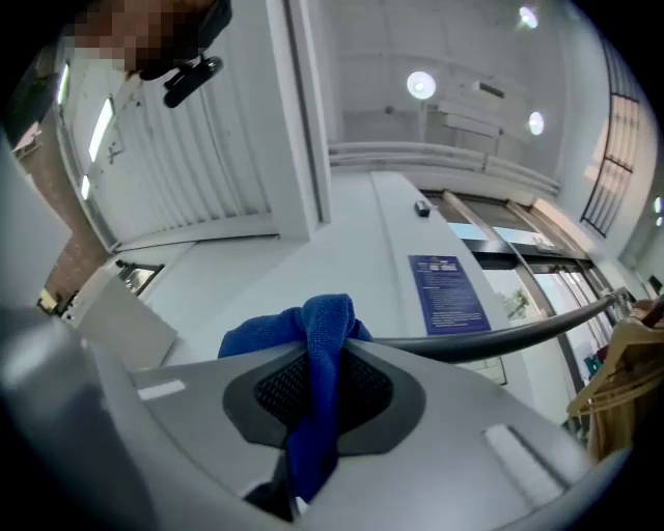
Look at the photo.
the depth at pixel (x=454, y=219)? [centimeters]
185.0 cm

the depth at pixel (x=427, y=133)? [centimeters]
241.4 cm

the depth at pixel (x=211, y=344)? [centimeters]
55.1 cm

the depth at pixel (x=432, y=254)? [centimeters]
80.0 cm

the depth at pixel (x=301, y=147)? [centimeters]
82.3 cm

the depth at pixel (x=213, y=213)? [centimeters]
132.4 cm

